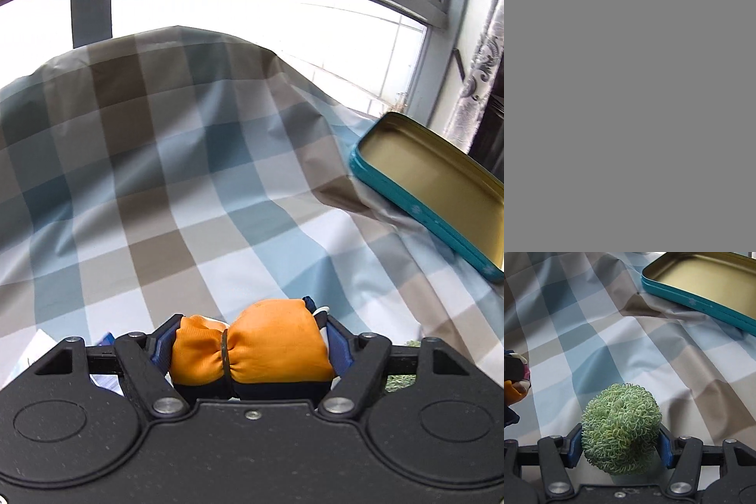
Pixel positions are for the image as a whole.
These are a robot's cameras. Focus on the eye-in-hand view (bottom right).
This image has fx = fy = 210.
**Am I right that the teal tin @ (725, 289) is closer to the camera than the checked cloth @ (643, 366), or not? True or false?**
false

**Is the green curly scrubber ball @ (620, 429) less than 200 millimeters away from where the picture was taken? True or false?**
true

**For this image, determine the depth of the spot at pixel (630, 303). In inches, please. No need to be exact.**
roughly 15 inches

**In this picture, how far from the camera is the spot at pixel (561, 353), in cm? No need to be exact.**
roughly 33 centimeters

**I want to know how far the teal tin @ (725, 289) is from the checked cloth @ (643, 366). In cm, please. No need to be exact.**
roughly 24 centimeters

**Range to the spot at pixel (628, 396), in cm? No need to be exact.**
roughly 13 centimeters

